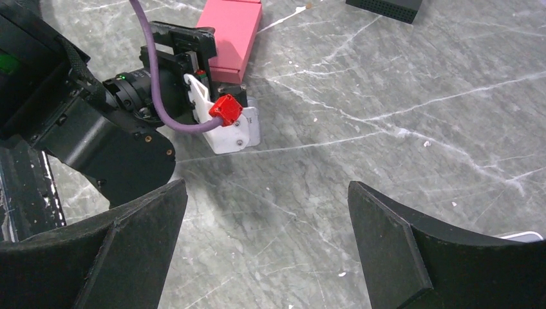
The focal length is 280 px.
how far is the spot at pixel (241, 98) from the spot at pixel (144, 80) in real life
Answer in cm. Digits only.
9.4

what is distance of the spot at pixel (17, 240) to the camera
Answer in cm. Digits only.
35.4

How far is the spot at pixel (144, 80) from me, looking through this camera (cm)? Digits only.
25.1

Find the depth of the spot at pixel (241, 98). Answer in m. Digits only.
0.234

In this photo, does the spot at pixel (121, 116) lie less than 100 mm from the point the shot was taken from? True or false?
false

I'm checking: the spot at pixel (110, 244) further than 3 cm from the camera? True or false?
true

